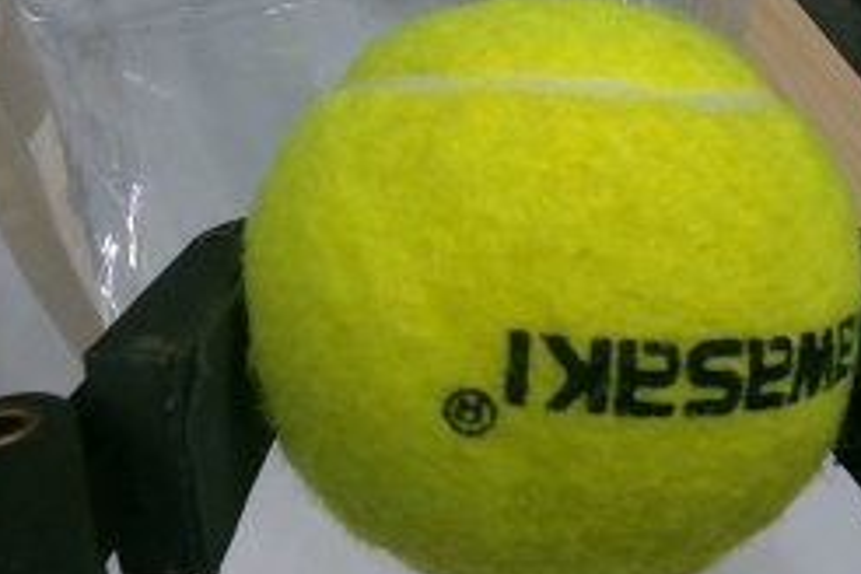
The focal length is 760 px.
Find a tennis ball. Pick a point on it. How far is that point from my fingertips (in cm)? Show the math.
Where the fingertips would meet: pixel (531, 264), depth ≈ 11.2 cm
Tennis ball: pixel (558, 246), depth ≈ 6.0 cm
Ahead = object depth − fingertip depth = 6.0 − 11.2 = -5.2 cm
Right of the fingertips ≈ -0.2 cm
Down from the fingertips ≈ -0.4 cm
Distance = √(ahead² + right² + down²) = √((-5.2)² + (-0.2)² + (-0.4)²) = 5.2 cm
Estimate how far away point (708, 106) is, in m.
0.067
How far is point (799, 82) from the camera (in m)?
0.454
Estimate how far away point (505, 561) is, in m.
0.066
